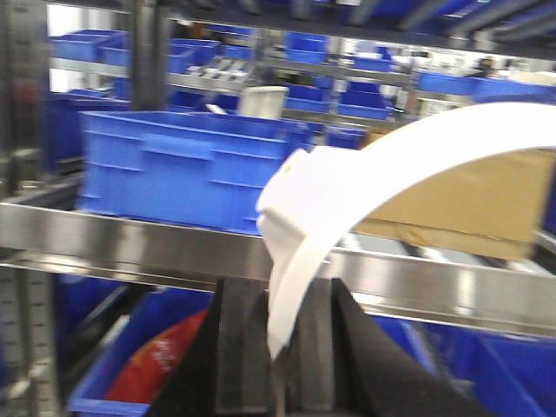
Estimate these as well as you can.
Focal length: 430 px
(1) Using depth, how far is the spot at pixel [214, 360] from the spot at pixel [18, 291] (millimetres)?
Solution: 672 millimetres
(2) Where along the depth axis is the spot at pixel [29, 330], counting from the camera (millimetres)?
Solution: 709 millimetres
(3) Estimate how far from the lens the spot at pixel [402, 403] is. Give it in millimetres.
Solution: 69 millimetres
